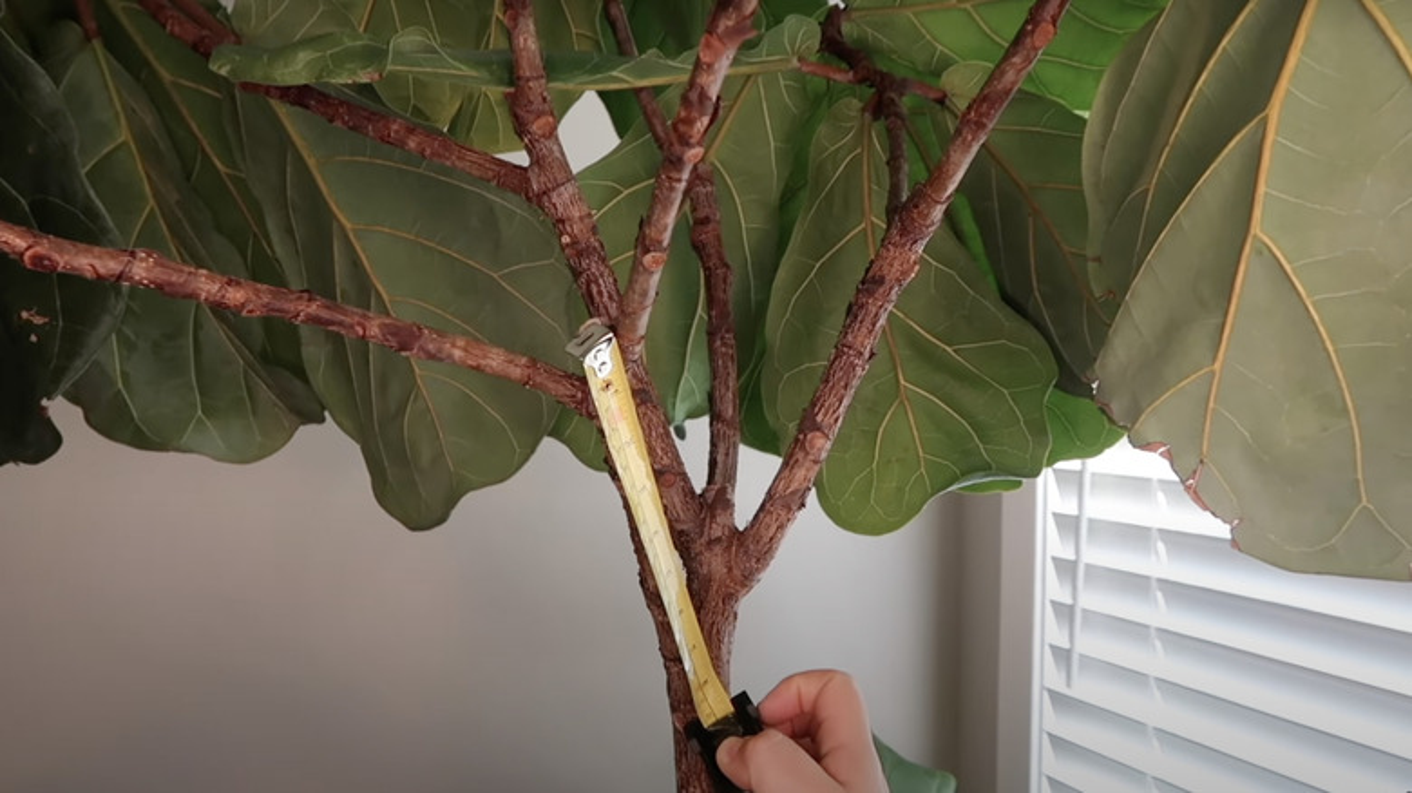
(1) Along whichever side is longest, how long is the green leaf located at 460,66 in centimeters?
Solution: 29.3 cm
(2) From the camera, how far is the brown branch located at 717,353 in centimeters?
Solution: 95.4 cm
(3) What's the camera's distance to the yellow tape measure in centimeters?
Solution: 83.0 cm
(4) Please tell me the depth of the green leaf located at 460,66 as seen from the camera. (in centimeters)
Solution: 77.5 cm
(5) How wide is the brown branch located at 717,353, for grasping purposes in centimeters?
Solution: 1.6 cm
